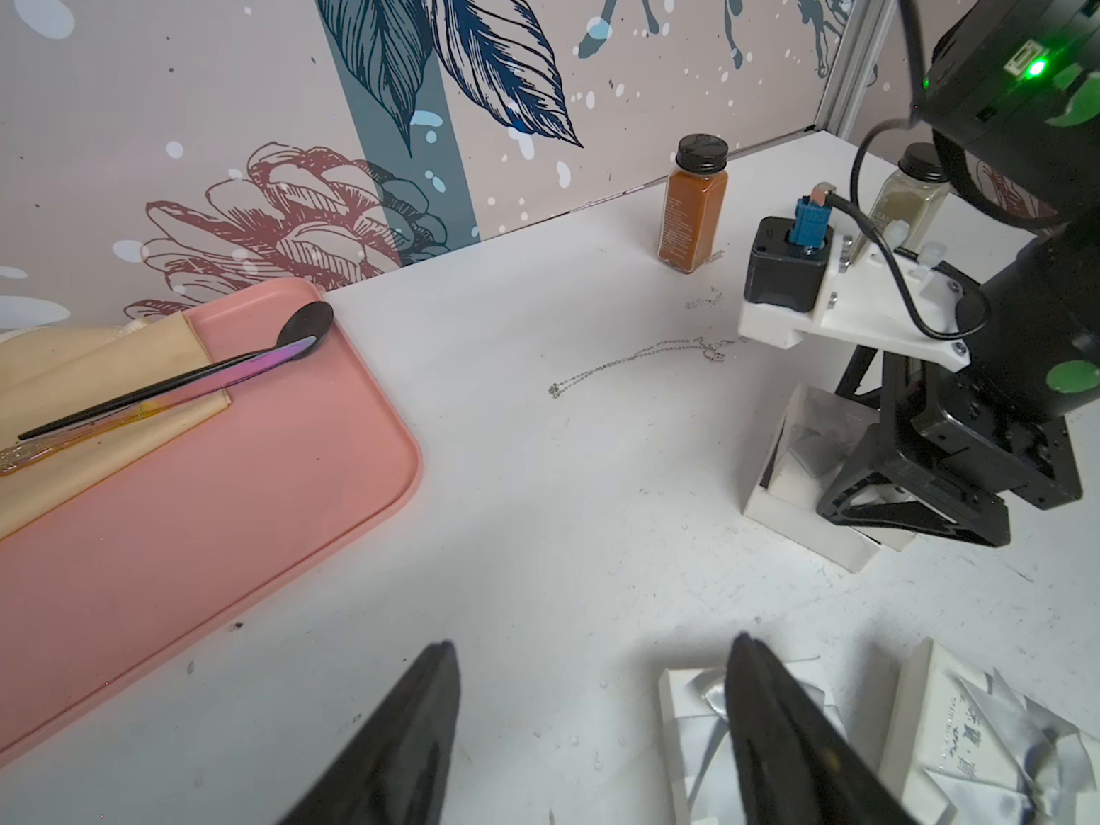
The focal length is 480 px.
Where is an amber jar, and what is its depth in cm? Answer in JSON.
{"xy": [695, 185], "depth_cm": 40.5}
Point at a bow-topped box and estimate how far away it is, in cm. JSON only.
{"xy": [984, 758], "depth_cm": 19.8}
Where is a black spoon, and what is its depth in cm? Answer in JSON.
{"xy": [313, 319], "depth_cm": 38.7}
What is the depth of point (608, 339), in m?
0.407
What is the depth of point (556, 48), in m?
0.465
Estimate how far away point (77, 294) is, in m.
0.366
